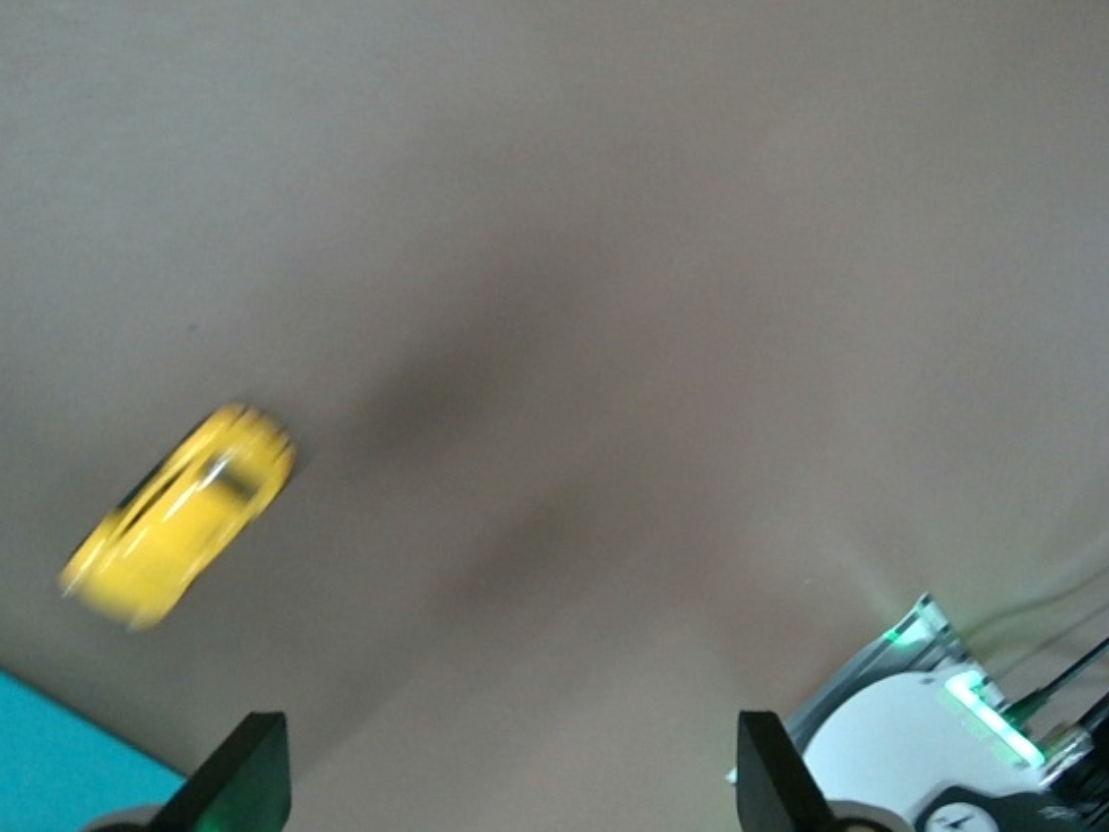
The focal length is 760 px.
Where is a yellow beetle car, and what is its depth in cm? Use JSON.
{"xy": [148, 551], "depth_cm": 32.3}
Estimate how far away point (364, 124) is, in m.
0.327
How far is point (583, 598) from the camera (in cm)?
44.1
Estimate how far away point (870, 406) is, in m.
0.464
